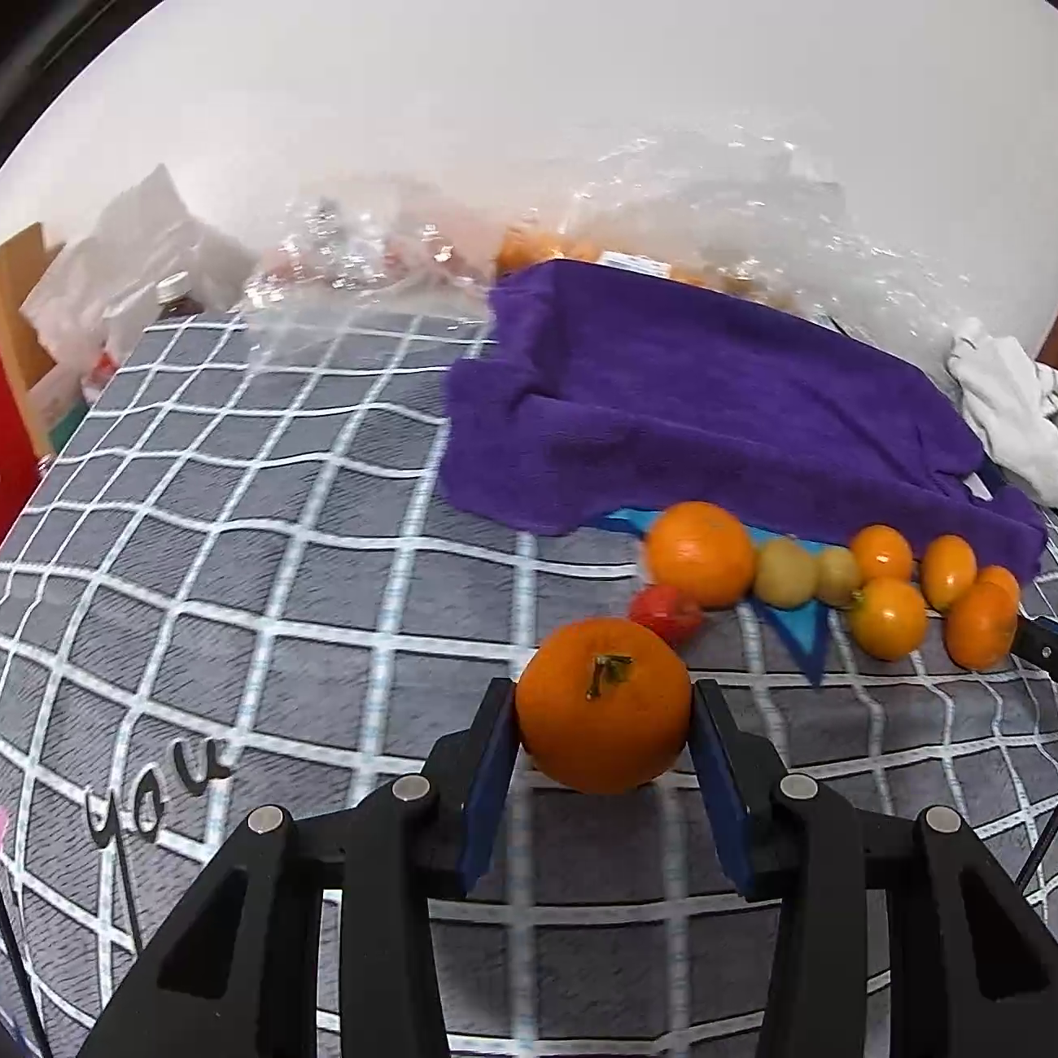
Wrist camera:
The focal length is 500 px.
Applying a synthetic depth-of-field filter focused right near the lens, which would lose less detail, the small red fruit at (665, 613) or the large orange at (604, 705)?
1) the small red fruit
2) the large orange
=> 2
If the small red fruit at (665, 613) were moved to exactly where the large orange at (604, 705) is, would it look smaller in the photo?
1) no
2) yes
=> 1
